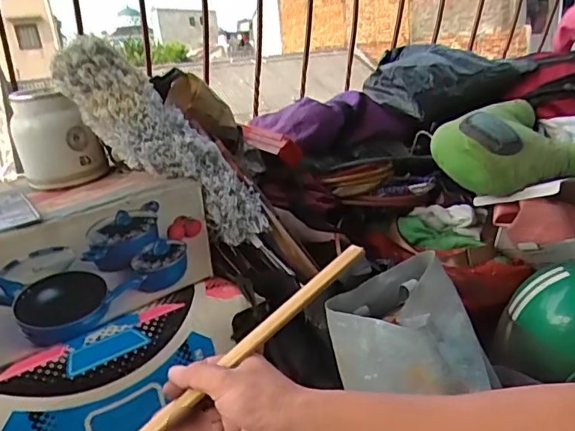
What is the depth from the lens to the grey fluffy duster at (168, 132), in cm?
79.4
